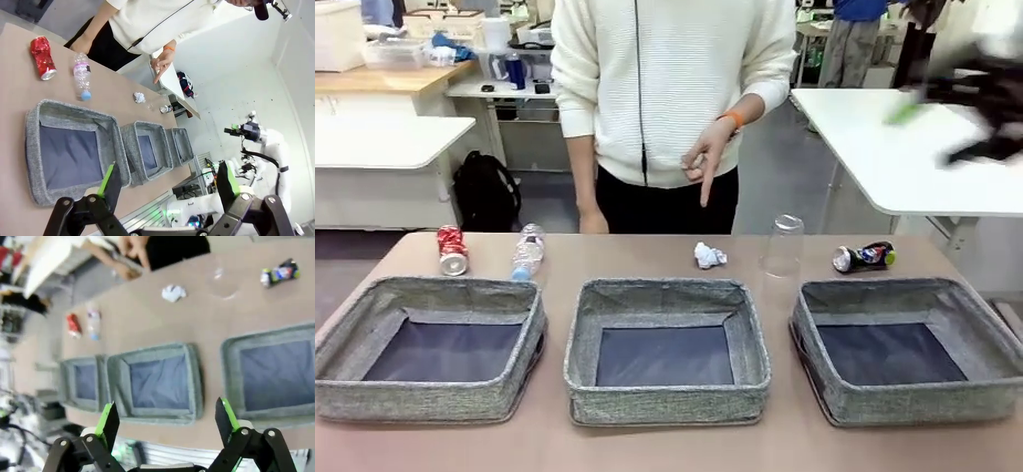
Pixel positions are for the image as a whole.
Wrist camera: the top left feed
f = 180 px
Between the red crushed can at (42, 58) and the surface at (37, 131), what's the distance?
(A) 0.23 metres
(B) 0.44 metres
A
what is distance of the surface at (180, 76) to the camera
(A) 2.68 metres
(B) 1.64 metres
A
Please tell me whether the surface at (181, 193) or the red crushed can at (42, 58) is farther from the camera.
(A) the red crushed can at (42, 58)
(B) the surface at (181, 193)
B
Could you figure out which of the surface at (37, 131) and the surface at (44, 116) is farther away?
(A) the surface at (44, 116)
(B) the surface at (37, 131)
A
Could you estimate how far the surface at (214, 123) is from the camera?
(A) 1.17 metres
(B) 3.72 metres
(C) 2.09 metres
B
Estimate the distance between the camera and the surface at (203, 71).
(A) 3.34 metres
(B) 2.32 metres
(C) 6.93 metres
(D) 4.82 metres
A
